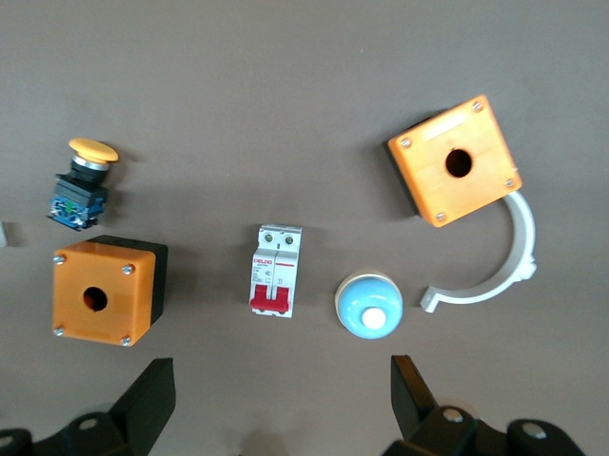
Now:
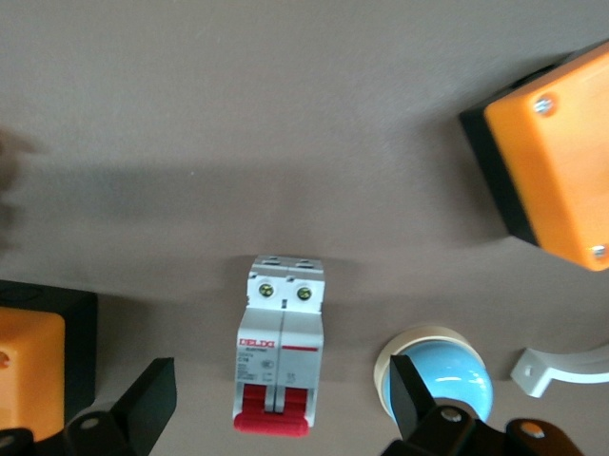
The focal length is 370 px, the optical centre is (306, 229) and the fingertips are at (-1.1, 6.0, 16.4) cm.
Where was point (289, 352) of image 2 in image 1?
[279, 267]
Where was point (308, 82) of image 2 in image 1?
[295, 123]
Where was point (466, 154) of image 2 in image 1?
[387, 165]
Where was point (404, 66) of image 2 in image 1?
[351, 114]
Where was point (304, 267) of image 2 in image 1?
[290, 228]
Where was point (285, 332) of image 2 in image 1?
[278, 256]
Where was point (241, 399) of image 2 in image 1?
[254, 292]
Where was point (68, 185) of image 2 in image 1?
[156, 182]
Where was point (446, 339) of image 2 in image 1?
[377, 276]
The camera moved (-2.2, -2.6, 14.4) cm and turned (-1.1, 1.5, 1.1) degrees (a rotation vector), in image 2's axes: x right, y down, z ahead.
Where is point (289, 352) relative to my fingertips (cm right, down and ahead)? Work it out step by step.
In image 1: (279, 267)
Lens distortion: small
Corrected for the turn = (279, 267) rotated by (1.1, -1.5, -1.1) degrees = (270, 261)
Parallax in y = 261 − 352 = -91 px
Pixels from centre = 261 − 229 = 32 px
Depth = (focal length × move down − pixels from centre × move ahead) ÷ parallax = (370 × (-2.6) − 32 × 14.4) ÷ (-91) = (-962 − 460.8) ÷ (-91) = -1422.8 ÷ (-91) = 15.6 cm
Right of the camera = (x − centre x) × depth ÷ focal length = (289 − 306) × 15.6 ÷ 370 = -0.7 cm
Down from the camera = (y − centre y) × depth ÷ focal length = (352 − 229) × 15.6 ÷ 370 = 5.2 cm
From the fingertips = (right, down, depth) − fingertips = (-0.7, 5.2, 15.6) − (-1.1, 6.0, 16.4) = (0.4, -0.8, -0.8) cm
Between the fingers? yes
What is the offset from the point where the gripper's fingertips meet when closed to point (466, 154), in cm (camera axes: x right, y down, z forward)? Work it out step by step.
In image 1: (387, 165)
Lens distortion: small
Corrected for the turn = (387, 165) rotated by (1.1, -1.5, -1.1) degrees = (376, 157)
Parallax in x = 376 − 466 = -90 px
Pixels from centre = 376 − 306 = 70 px
Depth = (focal length × move right − pixels from centre × move ahead) ÷ parallax = (370 × (-2.2) − 70 × 14.4) ÷ (-90) = (-814 − 1008) ÷ (-90) = -1822 ÷ (-90) = 20.2 cm
Right of the camera = (x − centre x) × depth ÷ focal length = (466 − 306) × 20.2 ÷ 370 = 8.7 cm
Down from the camera = (y − centre y) × depth ÷ focal length = (154 − 229) × 20.2 ÷ 370 = -4.1 cm
From the fingertips = (right, down, depth) − fingertips = (8.7, -4.1, 20.2) − (-1.1, 6.0, 16.4) = (9.8, -10.1, 3.8) cm
Between the fingers? no
